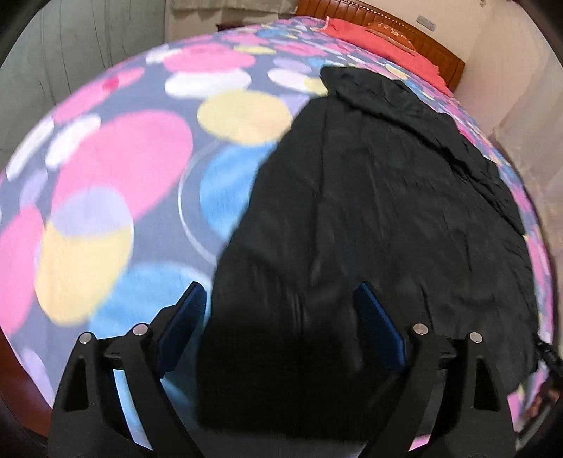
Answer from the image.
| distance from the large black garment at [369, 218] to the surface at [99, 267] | 8in |
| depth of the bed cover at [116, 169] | 6in |
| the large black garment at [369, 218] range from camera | 6in |
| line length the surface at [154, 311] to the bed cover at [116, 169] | 5in |
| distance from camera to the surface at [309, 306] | 4in |
